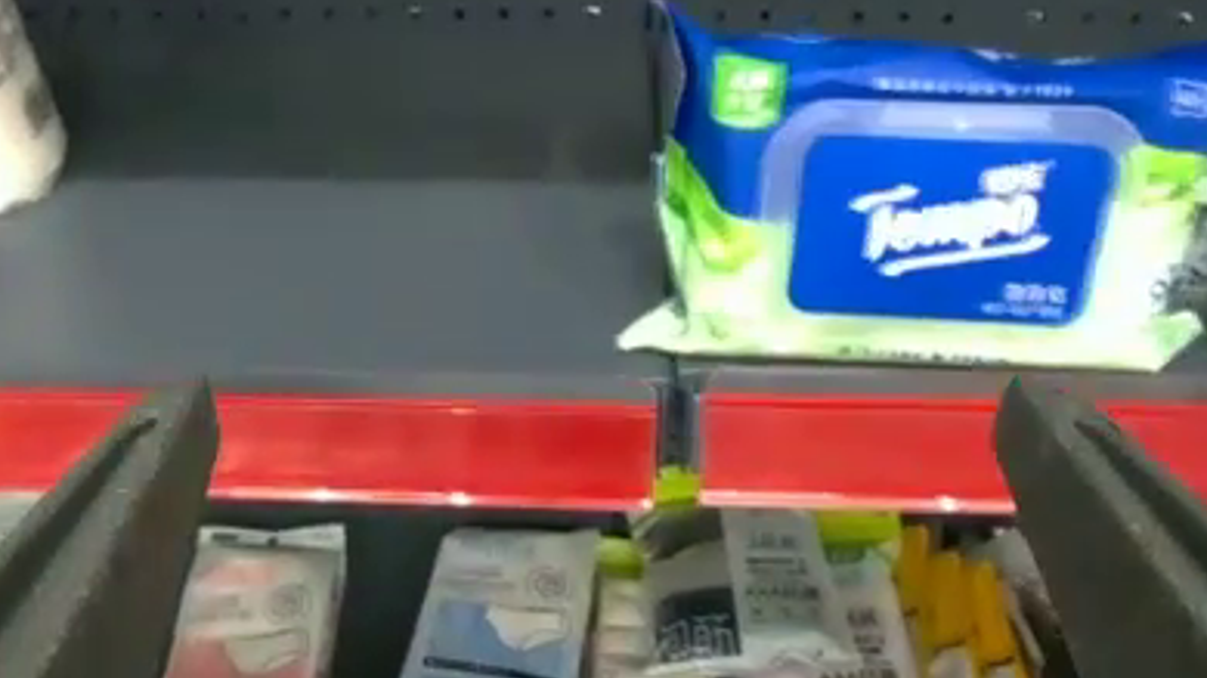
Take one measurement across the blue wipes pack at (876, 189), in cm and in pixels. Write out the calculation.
True size ≈ 16.8 cm
Endpoints: (659, 175), (1196, 210)
Size in pixels = sqrt((1196 - 659)^2 + (210 - 175)^2) = 538 px
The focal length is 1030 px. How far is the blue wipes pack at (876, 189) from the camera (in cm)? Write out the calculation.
Distance from the camera = focal length * true size / size in pixels = 1030 * 16.8 / 538 = 32.2 cm
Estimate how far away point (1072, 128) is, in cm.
31.0
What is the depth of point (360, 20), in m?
0.578
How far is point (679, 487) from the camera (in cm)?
36.7
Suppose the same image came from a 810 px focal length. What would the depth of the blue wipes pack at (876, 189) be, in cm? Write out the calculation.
Distance from the camera = focal length * true size / size in pixels = 810 * 16.8 / 538 = 25.3 cm
